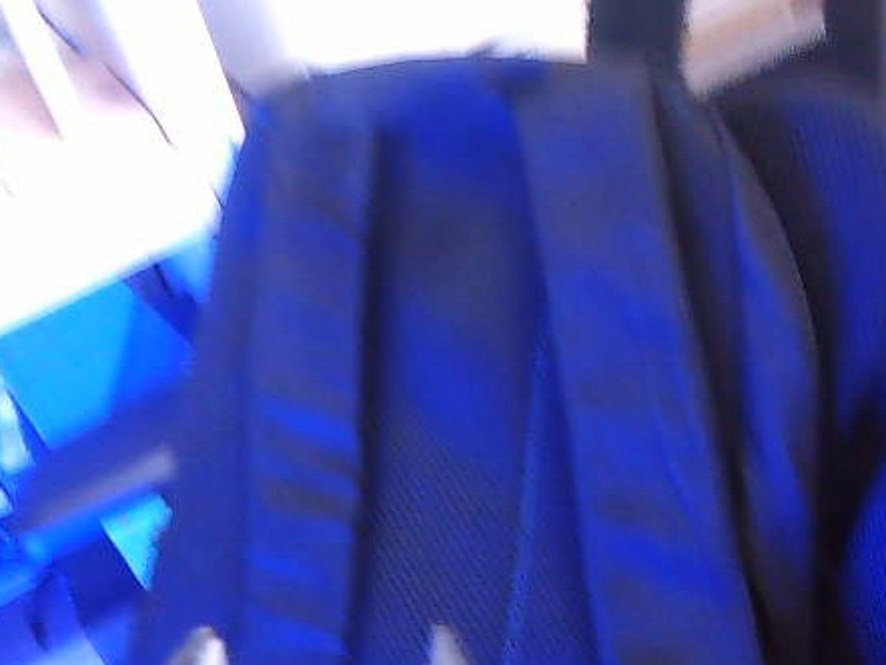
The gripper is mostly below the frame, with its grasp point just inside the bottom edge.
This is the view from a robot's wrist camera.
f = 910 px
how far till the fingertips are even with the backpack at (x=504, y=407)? 10.2 inches
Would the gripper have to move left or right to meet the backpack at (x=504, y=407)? right
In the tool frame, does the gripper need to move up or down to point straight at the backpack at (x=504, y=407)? down
